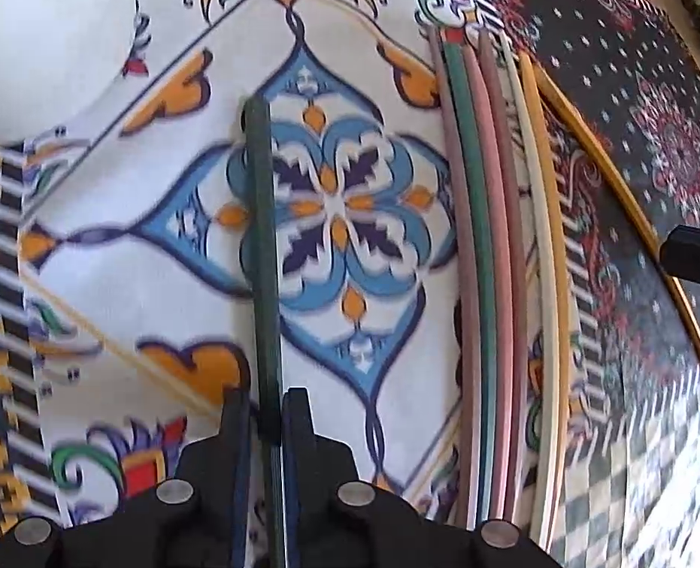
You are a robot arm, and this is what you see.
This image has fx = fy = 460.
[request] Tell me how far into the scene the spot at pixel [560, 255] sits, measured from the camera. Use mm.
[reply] The spot at pixel [560, 255] sits about 169 millimetres away.
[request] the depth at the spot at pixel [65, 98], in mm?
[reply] 109 millimetres from the camera.
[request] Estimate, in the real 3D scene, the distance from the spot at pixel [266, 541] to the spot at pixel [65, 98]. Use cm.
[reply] Around 14.6 centimetres.
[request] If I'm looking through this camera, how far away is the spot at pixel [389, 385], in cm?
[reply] I'd say 14.1 centimetres.
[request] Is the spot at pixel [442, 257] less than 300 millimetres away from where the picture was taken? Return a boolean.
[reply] True
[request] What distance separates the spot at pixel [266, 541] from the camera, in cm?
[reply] 12.1 centimetres, roughly.
